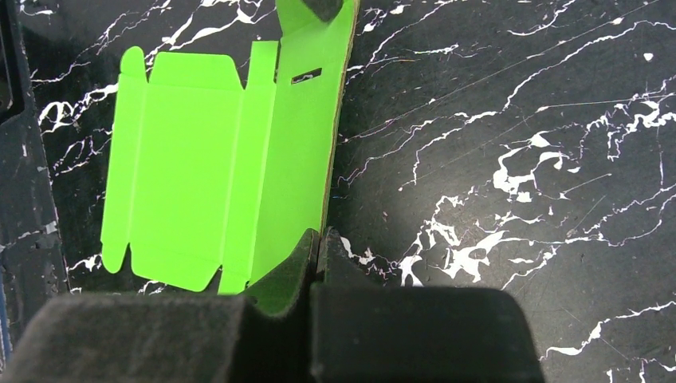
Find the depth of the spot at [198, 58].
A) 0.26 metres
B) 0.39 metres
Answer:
A) 0.26 metres
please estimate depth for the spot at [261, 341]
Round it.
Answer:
0.04 metres
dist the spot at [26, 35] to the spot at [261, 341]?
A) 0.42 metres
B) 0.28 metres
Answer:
A) 0.42 metres
